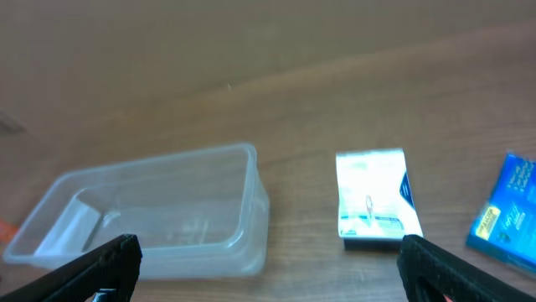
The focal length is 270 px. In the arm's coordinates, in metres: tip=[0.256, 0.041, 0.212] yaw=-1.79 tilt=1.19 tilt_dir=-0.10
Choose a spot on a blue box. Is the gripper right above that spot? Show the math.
Blue box: pixel (501, 236)
Going straight down, the gripper lands: below the image
Offset right in the image ≈ 0.166 m
Offset up in the image ≈ 0.071 m
Image right, in the arm's axes = (cos(yaw), sin(yaw)) = (cos(-1.79), sin(-1.79)) = (-0.217, -0.976)
Image up, in the arm's axes = (-sin(yaw), cos(yaw)) = (0.976, -0.217)
Move = offset right × image right + offset up × image up = 0.166 × (-0.217, -0.976) + 0.071 × (0.976, -0.217) = (0.033, -0.177) m
Target = tip + move = (0.256, 0.041) + (0.033, -0.177) = (0.289, -0.136) m
Length of the move = √(0.033² + (-0.177)²) = 0.180 m
Lined up (within 0.02 m)? 0.180 ≥ 0.02, so no
